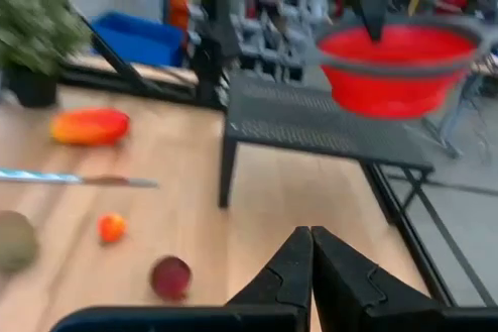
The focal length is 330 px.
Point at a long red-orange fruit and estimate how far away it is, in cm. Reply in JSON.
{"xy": [86, 126], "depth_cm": 51.8}
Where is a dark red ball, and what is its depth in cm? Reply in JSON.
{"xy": [170, 275], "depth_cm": 35.9}
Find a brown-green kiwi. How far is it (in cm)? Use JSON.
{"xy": [9, 241], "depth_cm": 33.8}
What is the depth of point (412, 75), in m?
0.329
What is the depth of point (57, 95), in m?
0.599
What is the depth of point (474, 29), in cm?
37.9
